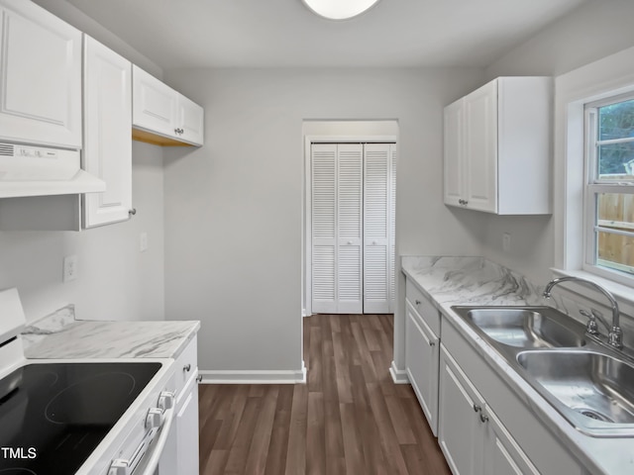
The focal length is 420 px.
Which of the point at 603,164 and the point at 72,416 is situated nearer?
the point at 72,416

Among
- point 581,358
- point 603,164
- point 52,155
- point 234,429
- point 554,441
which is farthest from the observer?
point 234,429

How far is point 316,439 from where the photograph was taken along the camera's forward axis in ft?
8.43

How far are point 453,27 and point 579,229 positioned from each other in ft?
4.29

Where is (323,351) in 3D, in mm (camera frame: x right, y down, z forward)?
(61, 1081, 3984)

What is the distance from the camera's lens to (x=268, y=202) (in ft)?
10.7

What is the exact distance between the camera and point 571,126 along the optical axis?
2170 mm

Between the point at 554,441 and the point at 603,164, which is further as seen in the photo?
the point at 603,164

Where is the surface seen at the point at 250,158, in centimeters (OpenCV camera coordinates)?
(-51, -61, 325)

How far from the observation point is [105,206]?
1758mm

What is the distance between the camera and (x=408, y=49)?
9.09ft

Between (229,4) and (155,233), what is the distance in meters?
1.72

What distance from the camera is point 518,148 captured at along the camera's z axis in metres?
2.35

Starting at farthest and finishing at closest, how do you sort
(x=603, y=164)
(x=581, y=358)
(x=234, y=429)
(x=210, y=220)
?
(x=210, y=220) > (x=234, y=429) > (x=603, y=164) > (x=581, y=358)

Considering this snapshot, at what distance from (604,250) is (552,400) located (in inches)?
46.3

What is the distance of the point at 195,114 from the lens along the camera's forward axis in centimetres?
302

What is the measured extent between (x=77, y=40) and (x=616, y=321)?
2346 mm

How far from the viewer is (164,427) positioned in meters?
1.44

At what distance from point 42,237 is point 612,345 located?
2464mm

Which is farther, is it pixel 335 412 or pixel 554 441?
pixel 335 412

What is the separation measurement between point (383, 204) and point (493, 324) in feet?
9.45

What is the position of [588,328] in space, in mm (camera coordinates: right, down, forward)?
(1210, 403, 1876)

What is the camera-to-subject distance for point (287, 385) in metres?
3.30
